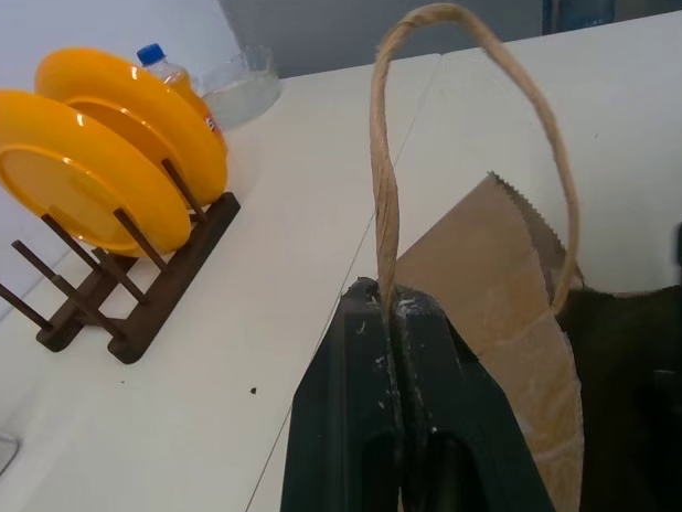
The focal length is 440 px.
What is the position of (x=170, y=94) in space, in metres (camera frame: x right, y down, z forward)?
(-0.140, -0.133, 0.356)

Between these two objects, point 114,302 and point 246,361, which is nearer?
point 246,361

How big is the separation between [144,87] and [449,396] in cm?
36.9

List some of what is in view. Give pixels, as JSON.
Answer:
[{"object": "bag handle", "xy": [455, 136]}]

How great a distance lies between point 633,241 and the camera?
0.291 meters

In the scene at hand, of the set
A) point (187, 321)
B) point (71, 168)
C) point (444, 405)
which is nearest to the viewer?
point (444, 405)

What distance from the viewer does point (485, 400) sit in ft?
0.203

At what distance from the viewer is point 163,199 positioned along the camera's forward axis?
1.153 ft

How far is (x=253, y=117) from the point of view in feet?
2.118

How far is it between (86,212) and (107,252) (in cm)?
9.6

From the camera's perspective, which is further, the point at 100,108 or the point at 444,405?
the point at 100,108

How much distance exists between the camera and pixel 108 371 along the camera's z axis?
1.230 ft

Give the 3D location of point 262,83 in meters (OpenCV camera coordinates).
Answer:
(-0.117, -0.256, 0.646)

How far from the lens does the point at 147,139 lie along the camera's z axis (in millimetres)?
371

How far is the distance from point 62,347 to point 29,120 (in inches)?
8.59

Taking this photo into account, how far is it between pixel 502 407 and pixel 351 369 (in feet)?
0.073

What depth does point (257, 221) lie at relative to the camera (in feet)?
1.514

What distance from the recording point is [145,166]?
330mm
